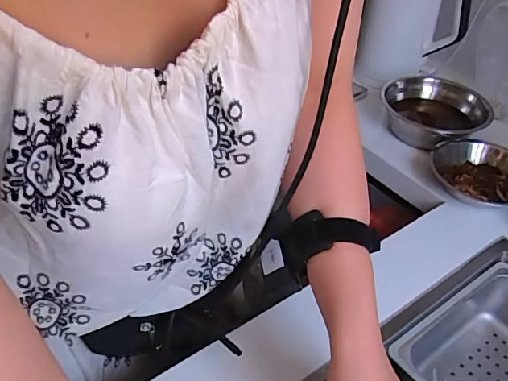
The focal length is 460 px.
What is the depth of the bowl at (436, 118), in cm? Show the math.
Endpoints: (385, 113), (494, 113)
Real size: about 19.4 cm
Apparent size = 494 - 385 = 109 px
Distance from the camera = focal length * real size / apparent size = 460 * 19.4 / 109 = 81.9 cm
